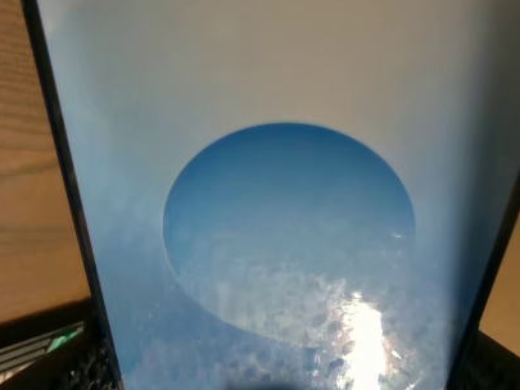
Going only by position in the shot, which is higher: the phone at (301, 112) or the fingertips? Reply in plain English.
In the shot, the phone at (301, 112) appears higher than the fingertips.
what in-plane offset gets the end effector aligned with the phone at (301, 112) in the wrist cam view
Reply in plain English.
To line the gripper up with the phone at (301, 112), it should move 4 millimeters to the right and 55 millimeters up.
